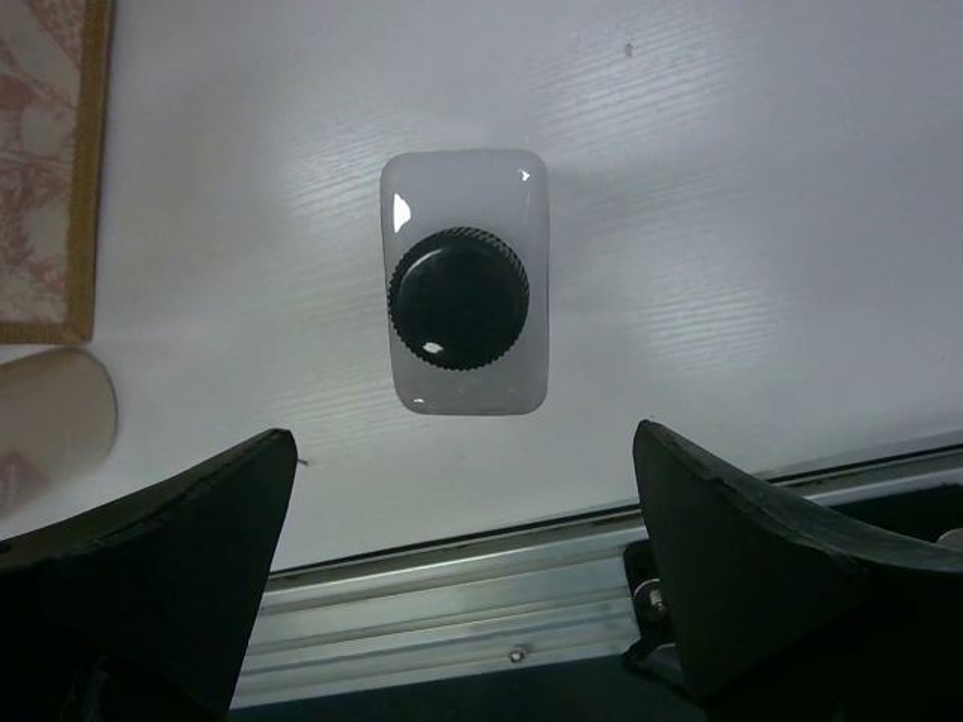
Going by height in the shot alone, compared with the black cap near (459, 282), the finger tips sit lower.
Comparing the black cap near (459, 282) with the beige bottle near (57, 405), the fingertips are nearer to the black cap.
